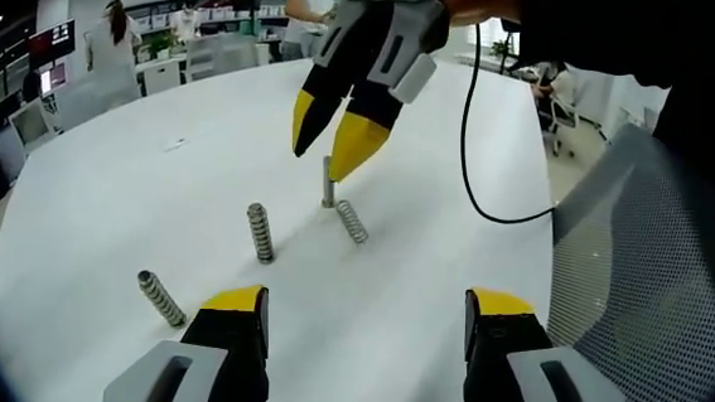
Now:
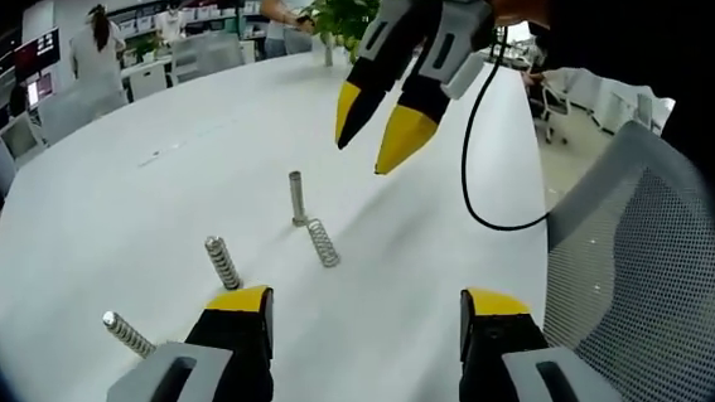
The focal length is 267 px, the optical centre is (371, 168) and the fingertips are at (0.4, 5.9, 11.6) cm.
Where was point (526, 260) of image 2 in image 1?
[530, 257]
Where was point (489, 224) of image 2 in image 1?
[497, 217]
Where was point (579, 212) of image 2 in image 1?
[581, 207]
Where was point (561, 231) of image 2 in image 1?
[566, 224]
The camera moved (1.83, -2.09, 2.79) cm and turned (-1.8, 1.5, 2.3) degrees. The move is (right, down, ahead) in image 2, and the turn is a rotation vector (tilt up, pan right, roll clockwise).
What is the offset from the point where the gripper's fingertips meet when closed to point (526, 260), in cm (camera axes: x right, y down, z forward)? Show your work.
In image 1: (530, 257)
Lens distortion: too large to triangulate
Estimated depth ≈ 22.5 cm
Right of the camera ≈ 15.6 cm
Down from the camera ≈ 9.3 cm
From the fingertips = (right, down, depth) − fingertips = (15.6, 9.3, 22.5) − (0.4, 5.9, 11.6) = (15.2, 3.4, 10.9) cm
Would the fingertips close on that exact spot? no
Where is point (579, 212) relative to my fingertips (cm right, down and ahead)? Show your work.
In image 1: (581, 207)
Lens distortion: too large to triangulate
Estimated depth ≈ 23.7 cm
Right of the camera ≈ 24.0 cm
Down from the camera ≈ 5.1 cm
From the fingertips = (right, down, depth) − fingertips = (24.0, 5.1, 23.7) − (0.4, 5.9, 11.6) = (23.6, -0.8, 12.1) cm
Would the fingertips close on that exact spot? no
